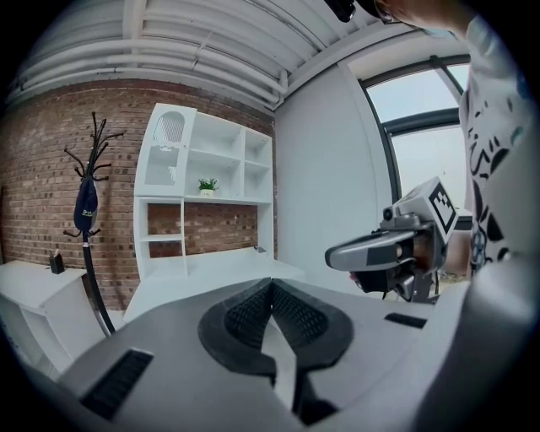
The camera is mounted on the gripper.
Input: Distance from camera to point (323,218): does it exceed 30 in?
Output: Yep.
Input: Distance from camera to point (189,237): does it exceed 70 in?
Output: Nope.
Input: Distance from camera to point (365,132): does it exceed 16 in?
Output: Yep.
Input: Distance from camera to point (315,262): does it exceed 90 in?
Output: Nope.
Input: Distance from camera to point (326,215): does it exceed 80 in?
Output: Nope.
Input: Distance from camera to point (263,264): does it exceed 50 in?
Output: Nope.
